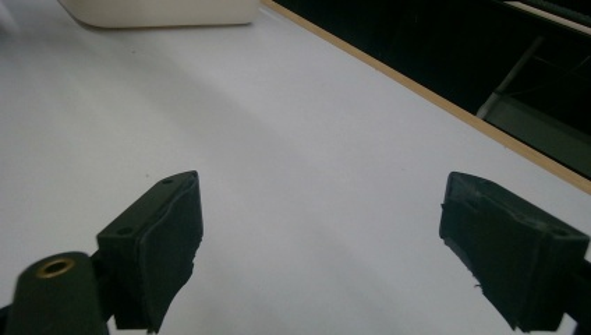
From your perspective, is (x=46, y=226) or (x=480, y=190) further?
(x=46, y=226)

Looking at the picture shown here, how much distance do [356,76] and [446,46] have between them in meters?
1.331

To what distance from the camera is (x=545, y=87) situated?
1350 millimetres

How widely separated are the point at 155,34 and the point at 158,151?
212 mm

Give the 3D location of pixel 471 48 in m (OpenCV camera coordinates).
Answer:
(0.838, -0.568, 1.417)

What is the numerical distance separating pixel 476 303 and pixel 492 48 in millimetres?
1554

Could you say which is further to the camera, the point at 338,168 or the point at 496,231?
the point at 338,168

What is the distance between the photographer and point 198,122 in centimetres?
25.5

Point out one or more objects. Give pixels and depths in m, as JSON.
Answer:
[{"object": "bin", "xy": [160, 13], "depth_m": 0.353}]

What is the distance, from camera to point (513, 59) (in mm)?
1337

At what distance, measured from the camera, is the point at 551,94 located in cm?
135.0

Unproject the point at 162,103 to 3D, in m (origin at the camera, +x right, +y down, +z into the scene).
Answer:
(-0.114, -0.056, 0.261)

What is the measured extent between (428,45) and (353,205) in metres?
1.549

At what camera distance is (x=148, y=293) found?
62mm

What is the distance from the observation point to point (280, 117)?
291mm

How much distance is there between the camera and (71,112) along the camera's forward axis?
0.226 metres

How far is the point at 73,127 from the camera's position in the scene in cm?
21.5

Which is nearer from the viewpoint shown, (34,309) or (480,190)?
(34,309)
